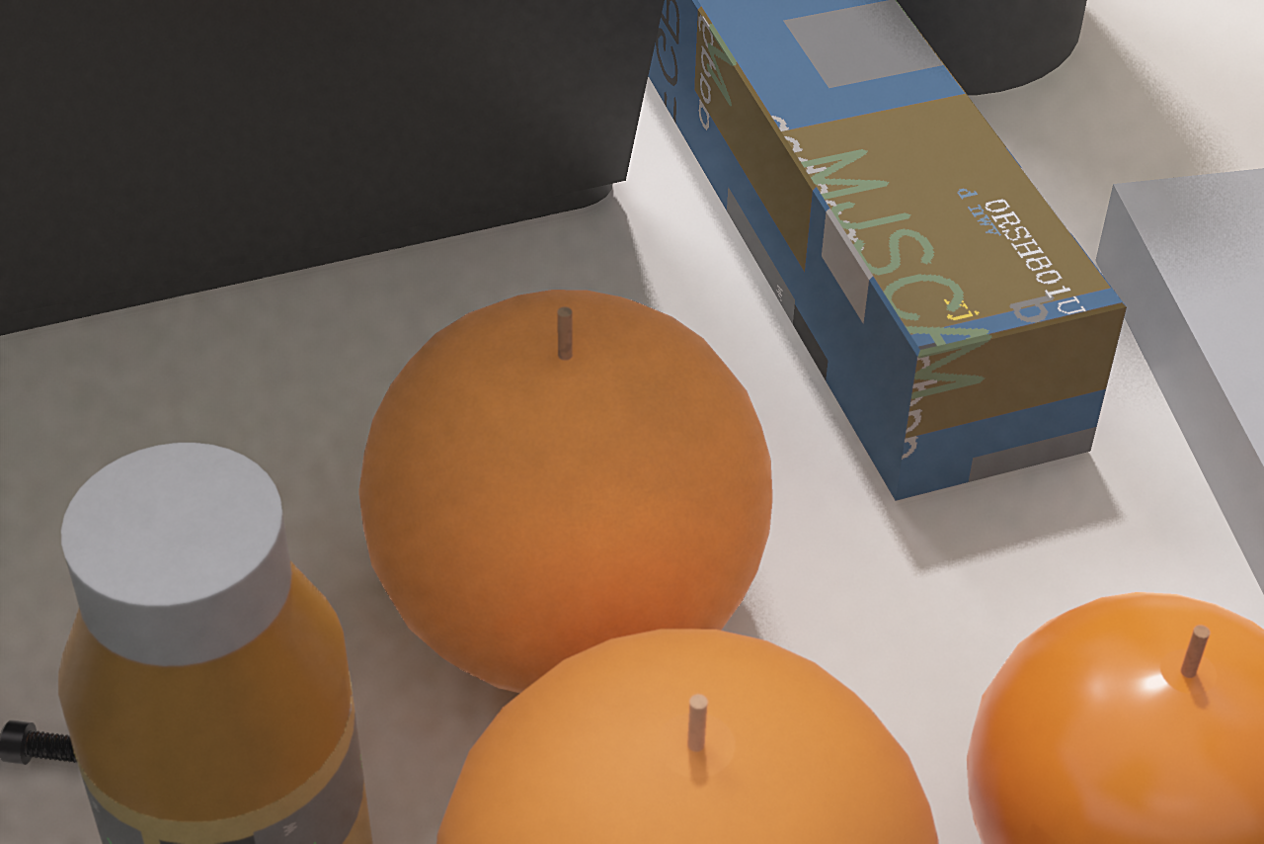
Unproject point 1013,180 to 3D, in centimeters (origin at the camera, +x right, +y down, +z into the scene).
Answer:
(8.0, -5.1, 43.6)

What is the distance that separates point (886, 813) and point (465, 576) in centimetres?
8.8

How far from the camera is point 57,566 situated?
1.358 feet

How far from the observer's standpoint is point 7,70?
382 millimetres

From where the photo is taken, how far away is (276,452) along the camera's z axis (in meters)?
0.44

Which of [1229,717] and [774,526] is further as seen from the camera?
[774,526]

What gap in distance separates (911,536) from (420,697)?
0.11 meters

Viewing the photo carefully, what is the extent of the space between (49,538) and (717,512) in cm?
14.7

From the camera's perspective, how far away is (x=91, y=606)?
0.28 meters

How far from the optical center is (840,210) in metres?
0.43

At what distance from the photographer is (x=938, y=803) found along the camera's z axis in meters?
0.38

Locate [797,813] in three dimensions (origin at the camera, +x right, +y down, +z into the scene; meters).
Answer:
(0.023, 0.055, 0.293)

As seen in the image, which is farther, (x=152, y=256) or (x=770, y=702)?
(x=152, y=256)

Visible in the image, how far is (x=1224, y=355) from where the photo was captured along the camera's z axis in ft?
1.41

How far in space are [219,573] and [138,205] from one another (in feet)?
0.57

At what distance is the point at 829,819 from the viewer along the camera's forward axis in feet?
0.97

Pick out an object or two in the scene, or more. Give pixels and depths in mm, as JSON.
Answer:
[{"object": "bottle", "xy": [203, 661], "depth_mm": 285}]

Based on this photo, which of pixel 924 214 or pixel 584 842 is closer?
pixel 584 842
